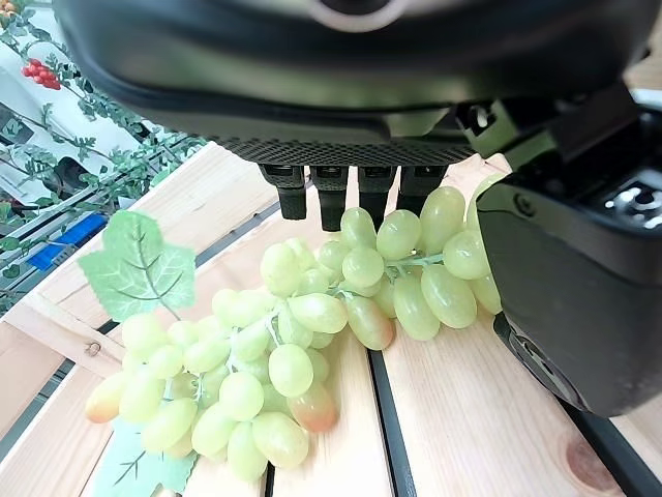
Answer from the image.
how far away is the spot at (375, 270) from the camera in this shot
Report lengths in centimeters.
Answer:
14.3 centimeters
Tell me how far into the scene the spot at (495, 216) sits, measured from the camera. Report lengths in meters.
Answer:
0.065 meters
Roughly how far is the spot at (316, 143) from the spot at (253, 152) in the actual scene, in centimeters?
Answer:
1.7 centimeters
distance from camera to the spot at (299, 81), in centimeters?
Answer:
4.7 centimeters
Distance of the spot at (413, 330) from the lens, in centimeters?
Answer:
14.2 centimeters
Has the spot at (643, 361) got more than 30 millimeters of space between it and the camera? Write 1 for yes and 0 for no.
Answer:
1
